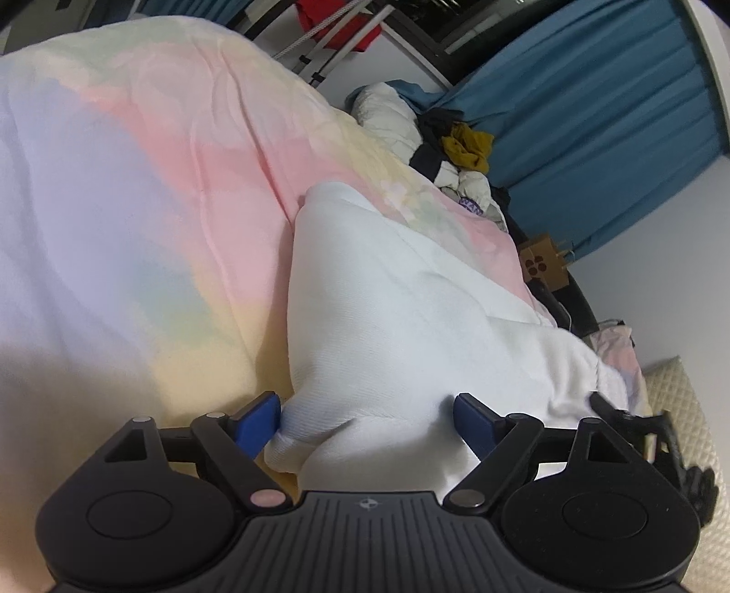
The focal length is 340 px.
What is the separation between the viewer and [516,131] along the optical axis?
1.406m

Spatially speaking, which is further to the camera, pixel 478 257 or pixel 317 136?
pixel 478 257

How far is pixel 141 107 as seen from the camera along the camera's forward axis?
0.176 meters

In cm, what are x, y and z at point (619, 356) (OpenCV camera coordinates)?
(115.3, 17.2, 122.9)

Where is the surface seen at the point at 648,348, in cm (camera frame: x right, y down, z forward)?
(156.4, 16.7, 140.2)

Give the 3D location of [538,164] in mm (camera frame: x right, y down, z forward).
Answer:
(931, -830, 1532)

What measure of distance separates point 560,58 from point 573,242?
3.737 feet

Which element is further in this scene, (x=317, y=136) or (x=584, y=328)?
(x=584, y=328)

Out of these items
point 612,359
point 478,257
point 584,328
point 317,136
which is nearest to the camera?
point 317,136

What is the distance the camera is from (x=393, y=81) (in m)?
1.289

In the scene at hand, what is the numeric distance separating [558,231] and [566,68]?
38.88 inches

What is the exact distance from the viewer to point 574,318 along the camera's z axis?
5.517ft

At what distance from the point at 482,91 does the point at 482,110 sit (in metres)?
0.103

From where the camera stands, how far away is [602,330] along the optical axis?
4.326 feet

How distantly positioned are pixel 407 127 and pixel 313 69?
579 mm

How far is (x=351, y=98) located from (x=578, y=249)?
1601 millimetres

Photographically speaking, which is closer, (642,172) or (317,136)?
(317,136)

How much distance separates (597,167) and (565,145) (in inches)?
9.36

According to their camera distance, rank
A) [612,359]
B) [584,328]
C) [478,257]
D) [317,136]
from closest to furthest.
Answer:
1. [317,136]
2. [478,257]
3. [612,359]
4. [584,328]

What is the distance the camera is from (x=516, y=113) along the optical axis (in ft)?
4.511

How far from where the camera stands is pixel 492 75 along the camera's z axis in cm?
118.6

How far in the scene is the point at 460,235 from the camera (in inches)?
27.34

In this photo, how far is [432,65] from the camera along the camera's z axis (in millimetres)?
1315
